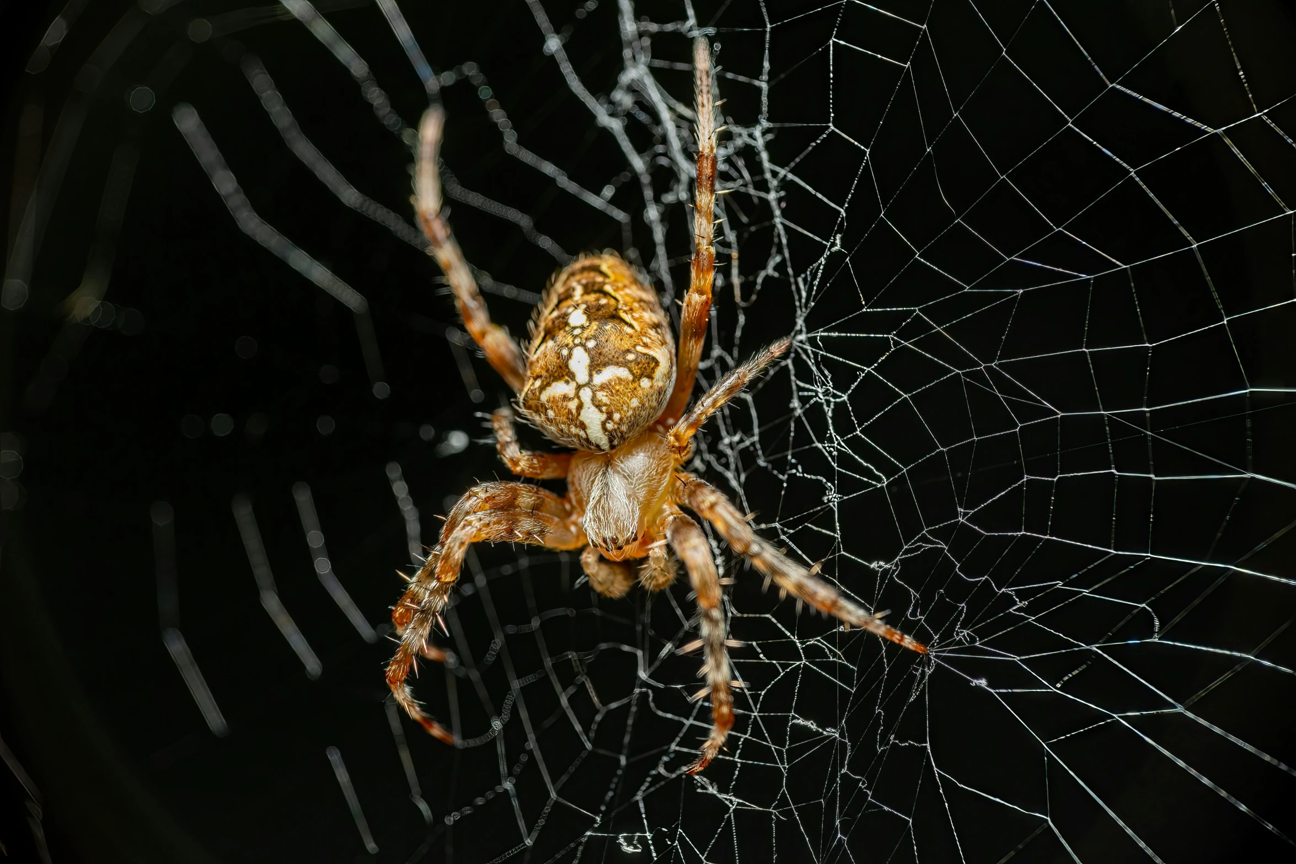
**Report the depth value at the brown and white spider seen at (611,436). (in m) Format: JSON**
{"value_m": 0.04}

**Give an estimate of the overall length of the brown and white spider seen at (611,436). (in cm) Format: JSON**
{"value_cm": 3}

